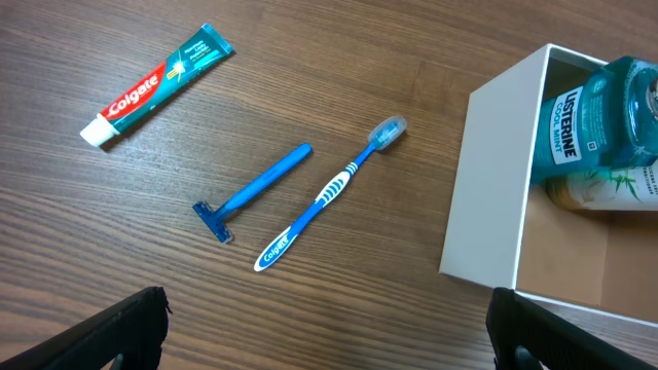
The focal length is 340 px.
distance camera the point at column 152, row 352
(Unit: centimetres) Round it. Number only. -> 9
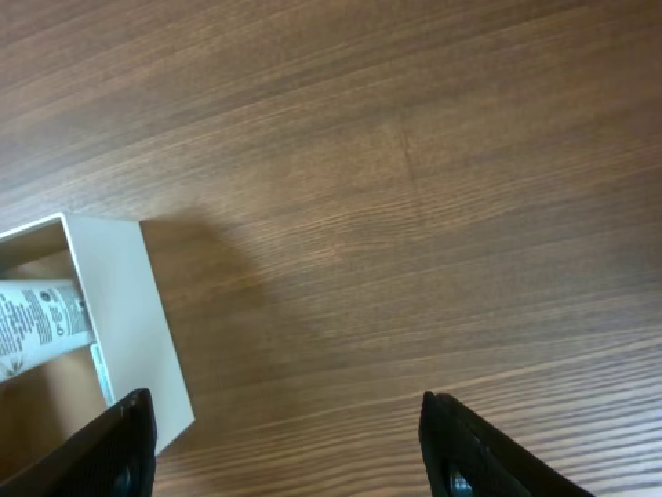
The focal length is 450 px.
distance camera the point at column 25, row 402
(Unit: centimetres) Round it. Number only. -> 40
